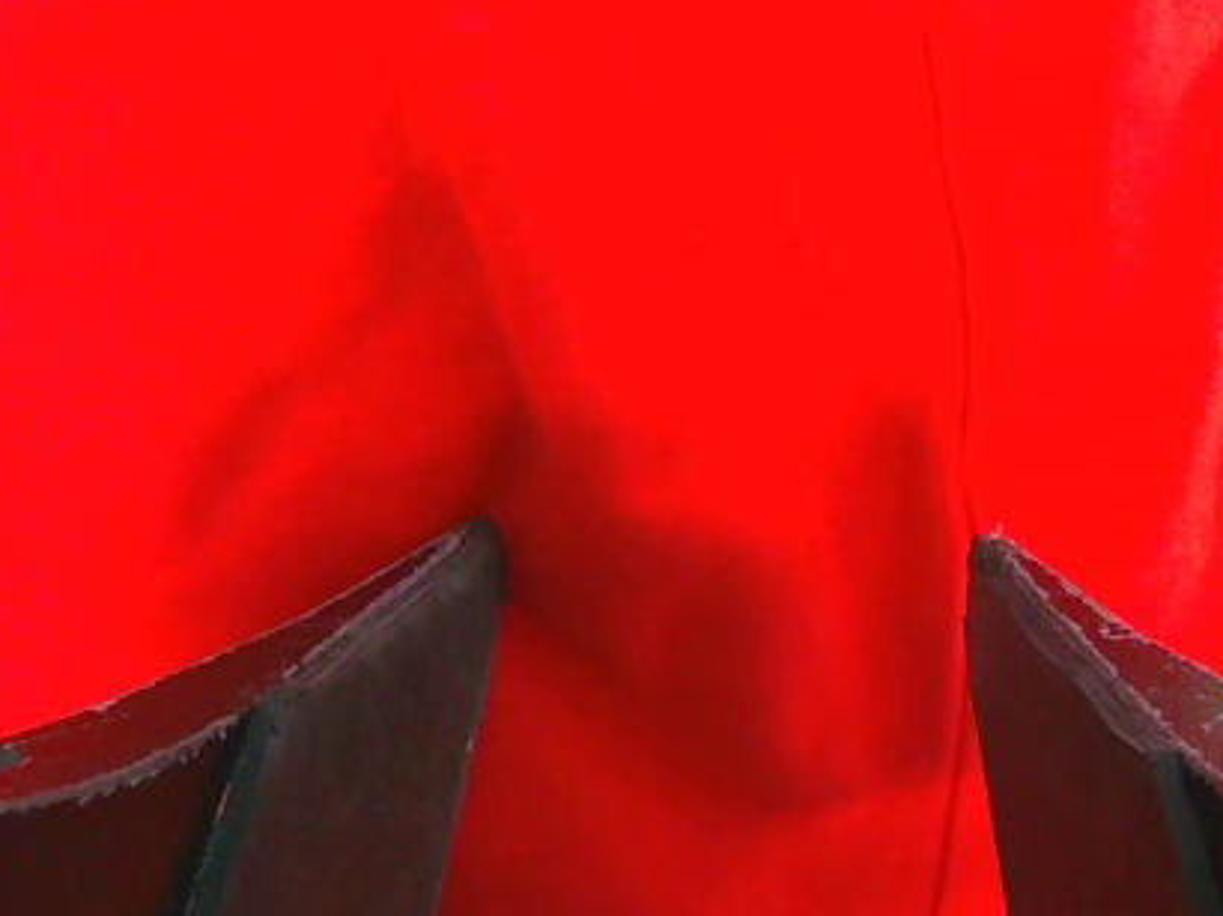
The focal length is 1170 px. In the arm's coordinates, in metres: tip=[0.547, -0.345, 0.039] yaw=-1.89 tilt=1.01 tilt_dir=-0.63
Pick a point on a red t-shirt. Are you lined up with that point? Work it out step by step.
Red t-shirt: at (672, 132)
Where the gripper would land if lowered straight down: (718, 560)
Error right in the image ≈ -0.007 m
Error up in the image ≈ 0.056 m
Image right, in the arm's axes = (cos(yaw), sin(yaw)) = (cos(-1.89), sin(-1.89)) = (-0.314, -0.949)
Image up, in the arm's axes = (-sin(yaw), cos(yaw)) = (0.949, -0.314)
Move = error right × image right + error up × image up = -0.007 × (-0.314, -0.949) + 0.056 × (0.949, -0.314) = (0.055, -0.011) m
Goal = tip + move = (0.547, -0.345) + (0.055, -0.011) = (0.602, -0.356) m
Length of the move = √(0.055² + (-0.011)²) = 0.056 m
Lined up (within 0.02 m)? 0.056 ≥ 0.02, so no
